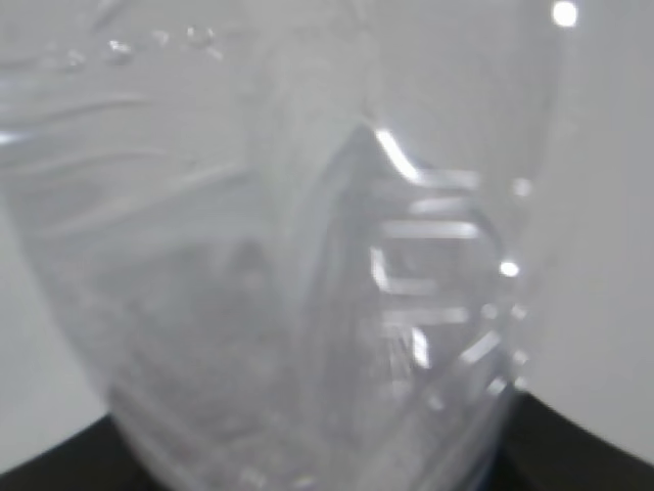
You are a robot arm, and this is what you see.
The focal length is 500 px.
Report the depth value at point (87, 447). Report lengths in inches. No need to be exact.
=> From the viewpoint of this photo, point (87, 447) is 3 inches away.
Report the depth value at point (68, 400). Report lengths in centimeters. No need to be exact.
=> Relative to the camera, point (68, 400) sits at a depth of 33 centimeters.
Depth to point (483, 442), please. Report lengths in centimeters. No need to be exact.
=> Measured from the camera, point (483, 442) is 7 centimeters away.
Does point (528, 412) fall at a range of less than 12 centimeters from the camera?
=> yes
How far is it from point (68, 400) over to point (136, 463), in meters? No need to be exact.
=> The distance of point (68, 400) from point (136, 463) is about 0.31 meters.
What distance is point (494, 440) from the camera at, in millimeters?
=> In this image, the depth of point (494, 440) is roughly 70 millimeters.
